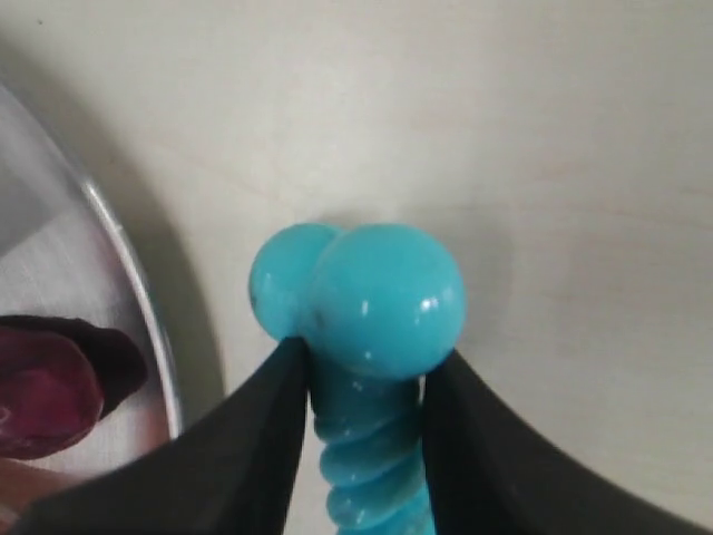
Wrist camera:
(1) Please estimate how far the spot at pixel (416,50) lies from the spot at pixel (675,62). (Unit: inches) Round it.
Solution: about 2 inches
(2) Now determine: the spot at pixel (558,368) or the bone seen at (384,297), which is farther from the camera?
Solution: the spot at pixel (558,368)
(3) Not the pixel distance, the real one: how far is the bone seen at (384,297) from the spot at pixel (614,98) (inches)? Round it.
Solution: about 3 inches
